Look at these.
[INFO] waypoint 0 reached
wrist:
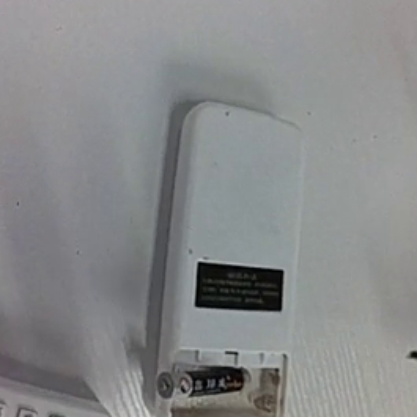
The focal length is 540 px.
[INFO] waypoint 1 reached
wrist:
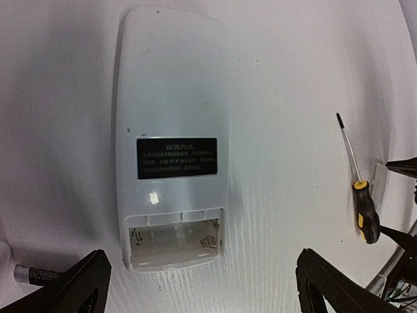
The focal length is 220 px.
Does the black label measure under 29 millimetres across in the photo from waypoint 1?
Yes.

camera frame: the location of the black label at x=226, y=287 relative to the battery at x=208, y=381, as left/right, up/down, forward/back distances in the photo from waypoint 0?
Right by 6 millimetres; up by 35 millimetres; forward by 10 millimetres.

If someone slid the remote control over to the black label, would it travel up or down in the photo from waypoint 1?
Down.

